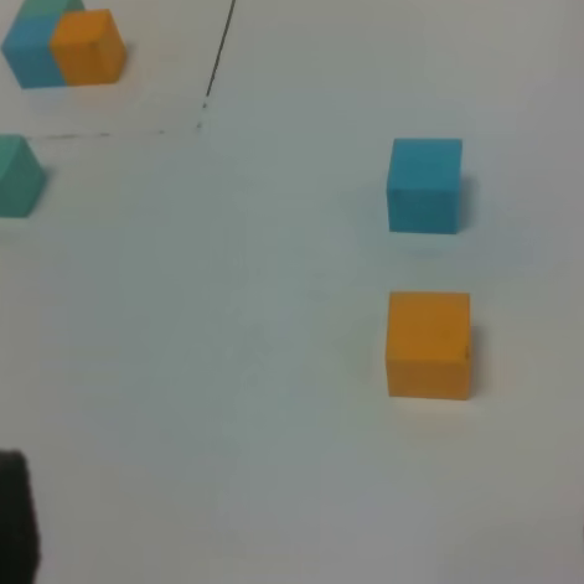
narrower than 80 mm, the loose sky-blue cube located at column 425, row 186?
yes
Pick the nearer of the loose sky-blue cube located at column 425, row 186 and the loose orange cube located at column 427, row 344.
The closer one is the loose orange cube.
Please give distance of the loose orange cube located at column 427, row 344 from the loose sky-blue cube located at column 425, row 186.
Roughly 9.9 cm in a straight line.
